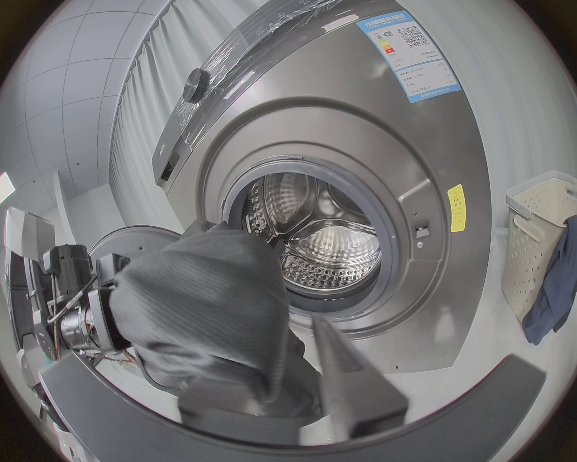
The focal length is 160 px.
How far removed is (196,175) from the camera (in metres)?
0.278

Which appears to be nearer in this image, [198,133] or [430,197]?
[430,197]

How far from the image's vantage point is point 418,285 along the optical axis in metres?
0.187

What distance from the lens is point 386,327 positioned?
24.4 cm

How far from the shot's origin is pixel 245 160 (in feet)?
0.759

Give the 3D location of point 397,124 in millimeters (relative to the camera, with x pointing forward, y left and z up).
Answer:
(123, -111, 110)

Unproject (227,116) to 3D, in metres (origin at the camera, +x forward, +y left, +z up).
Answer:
(0.194, 0.090, 0.168)

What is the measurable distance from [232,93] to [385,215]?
0.262 meters

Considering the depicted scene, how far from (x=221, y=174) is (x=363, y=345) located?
1.543ft

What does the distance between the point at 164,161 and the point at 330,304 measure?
49.7 cm

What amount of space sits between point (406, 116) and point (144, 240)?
1.587 feet

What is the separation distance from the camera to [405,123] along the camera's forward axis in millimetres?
119

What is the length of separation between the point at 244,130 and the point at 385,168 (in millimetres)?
195

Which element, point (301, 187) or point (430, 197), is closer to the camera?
point (430, 197)

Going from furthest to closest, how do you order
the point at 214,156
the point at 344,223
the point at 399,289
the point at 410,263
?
the point at 344,223 > the point at 214,156 > the point at 399,289 > the point at 410,263

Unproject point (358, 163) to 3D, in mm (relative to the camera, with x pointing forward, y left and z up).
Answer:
(167, -81, 79)

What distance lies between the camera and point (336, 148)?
170 millimetres

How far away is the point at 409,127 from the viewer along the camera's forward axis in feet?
0.388

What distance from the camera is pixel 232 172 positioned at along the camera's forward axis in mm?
252

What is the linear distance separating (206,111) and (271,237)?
506mm

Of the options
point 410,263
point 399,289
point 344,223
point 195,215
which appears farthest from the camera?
point 344,223

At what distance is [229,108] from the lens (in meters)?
0.185

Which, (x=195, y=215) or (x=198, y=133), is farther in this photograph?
(x=195, y=215)
